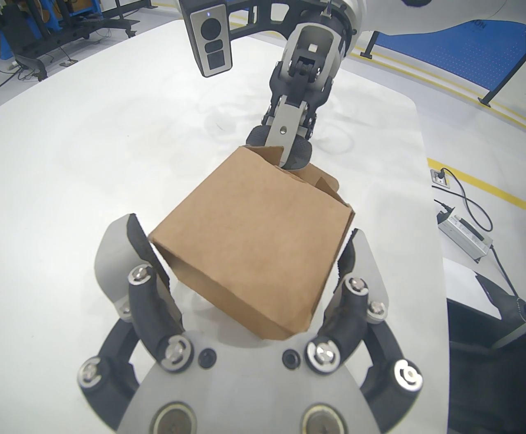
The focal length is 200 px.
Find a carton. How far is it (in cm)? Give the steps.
Pixel: (255, 230)
Endpoints: (196, 187), (327, 280)
Apparent size = √((327 − 196)² + (280 − 187)²) = 161 px
True size ≈ 8.4 cm
Distance from the camera = focal length × true size ÷ apparent size = 200 × 8.4 ÷ 161 = 10.4 cm
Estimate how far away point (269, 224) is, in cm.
10.3
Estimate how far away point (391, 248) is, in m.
0.205
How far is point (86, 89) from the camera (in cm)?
26.8
